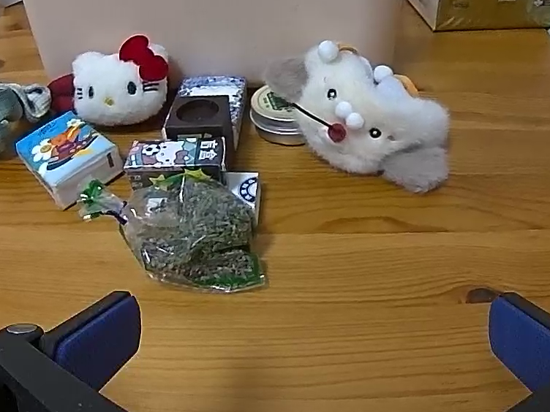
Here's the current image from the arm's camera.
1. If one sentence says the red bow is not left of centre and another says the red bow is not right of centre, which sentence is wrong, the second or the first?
the first
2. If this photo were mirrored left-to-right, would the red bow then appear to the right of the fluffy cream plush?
yes
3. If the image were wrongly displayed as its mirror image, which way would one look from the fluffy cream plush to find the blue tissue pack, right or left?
right
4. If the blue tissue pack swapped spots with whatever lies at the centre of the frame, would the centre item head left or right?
left
